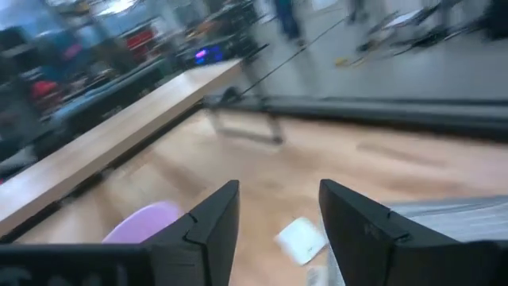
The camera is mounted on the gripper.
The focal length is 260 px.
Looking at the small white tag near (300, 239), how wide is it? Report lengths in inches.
Roughly 1.5 in.
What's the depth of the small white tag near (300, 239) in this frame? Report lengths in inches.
I'd say 10.2 in.
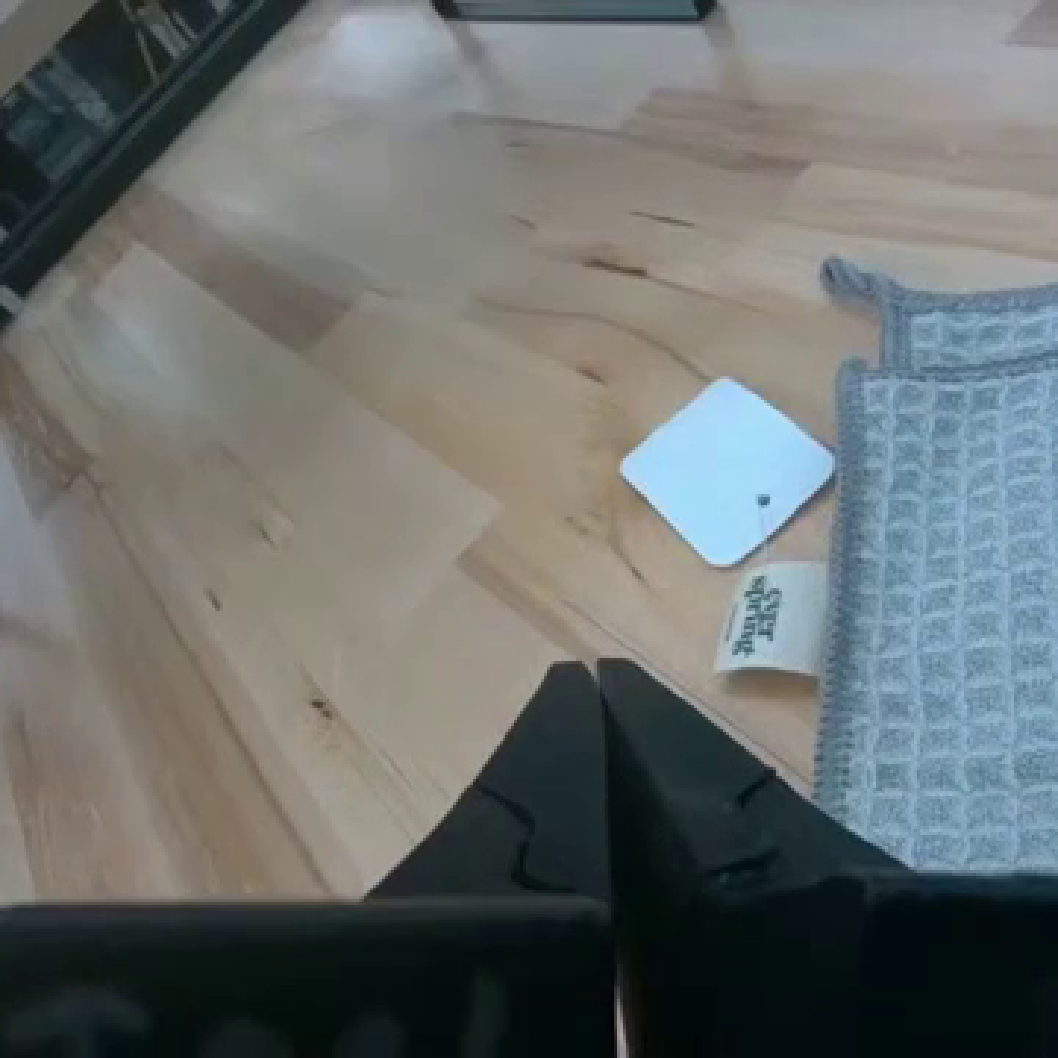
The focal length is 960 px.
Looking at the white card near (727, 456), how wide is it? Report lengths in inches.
Roughly 1.4 in.
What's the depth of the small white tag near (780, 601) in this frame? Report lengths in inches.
I'd say 7.5 in.
